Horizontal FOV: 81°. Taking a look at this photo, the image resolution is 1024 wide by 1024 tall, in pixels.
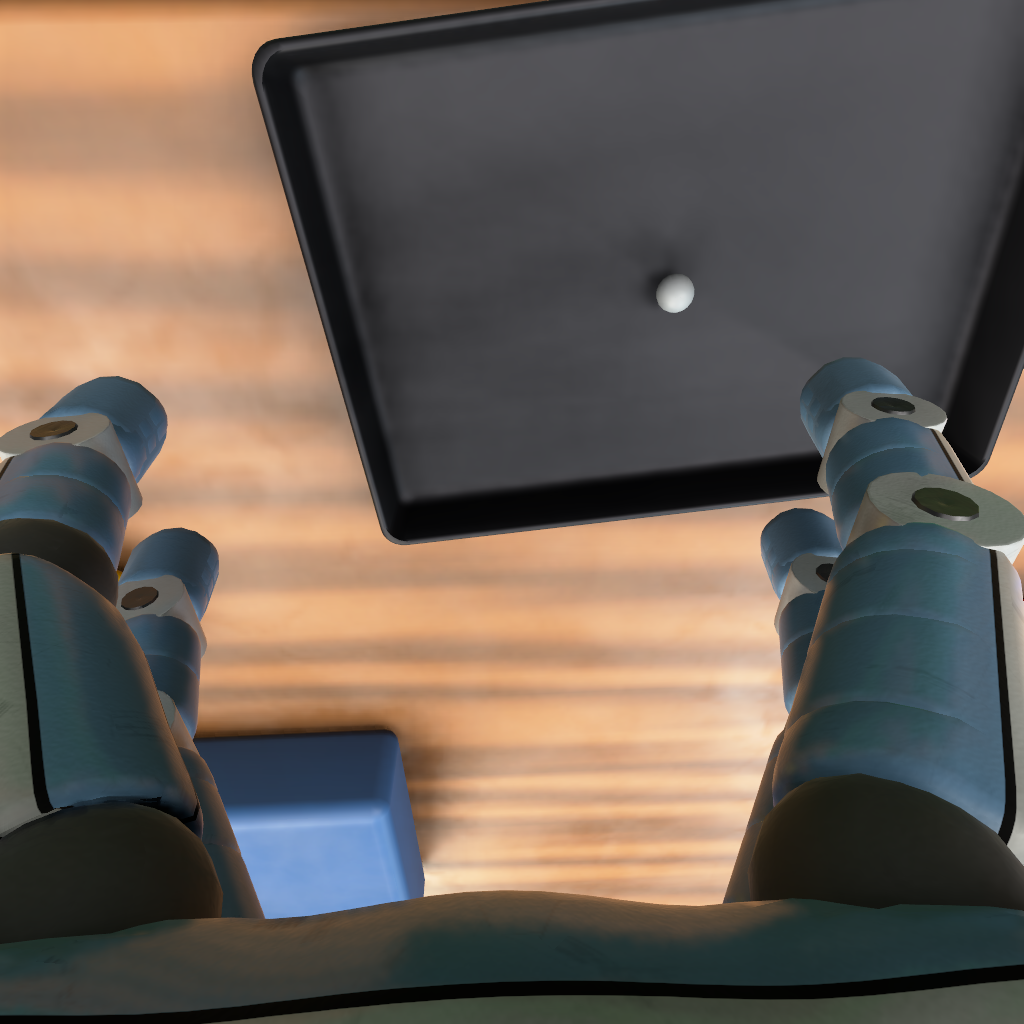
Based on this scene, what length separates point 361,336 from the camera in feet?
0.668

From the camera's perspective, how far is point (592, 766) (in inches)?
13.75

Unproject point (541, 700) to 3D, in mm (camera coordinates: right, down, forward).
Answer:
(16, 100, 316)

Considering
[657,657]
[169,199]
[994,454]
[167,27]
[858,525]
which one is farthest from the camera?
[657,657]

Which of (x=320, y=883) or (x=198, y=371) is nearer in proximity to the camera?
(x=198, y=371)

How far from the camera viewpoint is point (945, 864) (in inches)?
1.54

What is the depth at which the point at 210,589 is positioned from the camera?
5.38 inches

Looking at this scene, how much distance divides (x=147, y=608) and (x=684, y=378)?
18.1 cm

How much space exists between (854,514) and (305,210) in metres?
0.157

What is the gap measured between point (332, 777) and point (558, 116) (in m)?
0.291

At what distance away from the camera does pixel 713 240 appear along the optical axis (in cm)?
19.2

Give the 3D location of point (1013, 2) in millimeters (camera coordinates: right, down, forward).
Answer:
(136, -138, 162)

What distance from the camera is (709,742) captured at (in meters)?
0.341

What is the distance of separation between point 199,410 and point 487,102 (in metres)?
0.143

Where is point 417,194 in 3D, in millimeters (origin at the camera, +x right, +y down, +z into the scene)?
(-29, -97, 182)

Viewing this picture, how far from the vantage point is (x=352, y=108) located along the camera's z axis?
0.169 meters

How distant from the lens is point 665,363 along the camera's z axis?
0.702ft

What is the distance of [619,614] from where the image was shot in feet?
0.932

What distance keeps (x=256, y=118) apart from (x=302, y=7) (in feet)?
0.100

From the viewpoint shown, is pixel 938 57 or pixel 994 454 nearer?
pixel 938 57

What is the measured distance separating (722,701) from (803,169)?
0.250 m

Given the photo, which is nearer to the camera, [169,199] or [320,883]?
[169,199]

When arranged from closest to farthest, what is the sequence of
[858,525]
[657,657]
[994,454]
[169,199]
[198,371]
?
[858,525] < [169,199] < [198,371] < [994,454] < [657,657]
